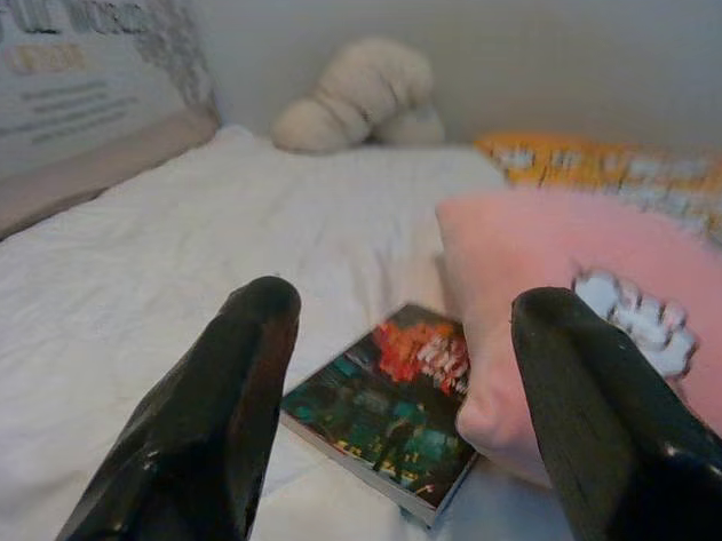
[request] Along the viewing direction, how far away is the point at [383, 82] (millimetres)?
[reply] 1202
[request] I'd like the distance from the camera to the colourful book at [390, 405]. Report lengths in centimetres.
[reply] 37.8
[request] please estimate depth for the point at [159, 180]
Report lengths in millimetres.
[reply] 918
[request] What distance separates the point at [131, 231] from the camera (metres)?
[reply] 0.699
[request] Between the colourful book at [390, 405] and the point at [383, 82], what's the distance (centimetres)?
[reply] 102.0
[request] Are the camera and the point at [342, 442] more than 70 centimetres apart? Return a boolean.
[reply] False
